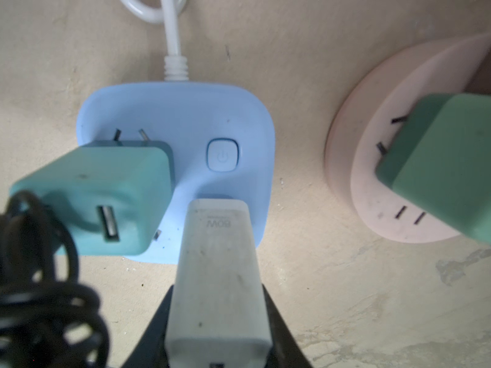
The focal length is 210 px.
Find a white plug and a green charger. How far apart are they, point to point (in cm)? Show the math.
White plug: pixel (216, 270), depth ≈ 7.5 cm
Green charger: pixel (450, 166), depth ≈ 7.4 cm
Difference in the image plane ≈ 9.1 cm
Depth difference = 7.5 − 7.4 = 0.1 cm
Straight-line distance = √(difference in the image plane² + depth difference²) = √(9.1² + 0.1²) = 9.1 cm
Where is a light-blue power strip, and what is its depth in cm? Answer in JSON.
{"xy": [195, 114], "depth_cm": 9.4}
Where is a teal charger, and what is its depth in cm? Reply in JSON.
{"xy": [96, 194], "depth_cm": 6.3}
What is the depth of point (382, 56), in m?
0.111
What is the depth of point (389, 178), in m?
0.096
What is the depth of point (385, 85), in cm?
9.7
